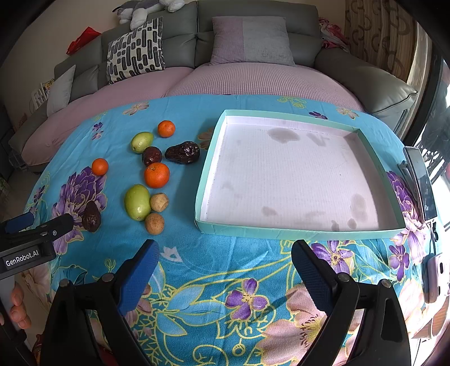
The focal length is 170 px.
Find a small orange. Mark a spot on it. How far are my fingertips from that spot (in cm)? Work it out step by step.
Where the fingertips would meet: pixel (225, 241), depth: about 12.9 cm
Small orange: pixel (157, 174), depth: about 22.2 cm
Ahead = object depth - fingertip depth = 22.2 - 12.9 = 9.3 cm
Right of the fingertips: about -9.3 cm
Down from the fingertips: about -6.2 cm
Total distance = sqrt(ahead^2 + right^2 + down^2) = sqrt(9.3^2 + (-9.3)^2 + (-6.2)^2) = 14.5 cm
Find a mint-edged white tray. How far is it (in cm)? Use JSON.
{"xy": [280, 176], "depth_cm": 23.2}
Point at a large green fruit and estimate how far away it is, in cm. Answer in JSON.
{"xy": [136, 200], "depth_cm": 19.6}
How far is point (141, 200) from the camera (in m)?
0.20
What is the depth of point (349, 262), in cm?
15.4
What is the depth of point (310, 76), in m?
0.50
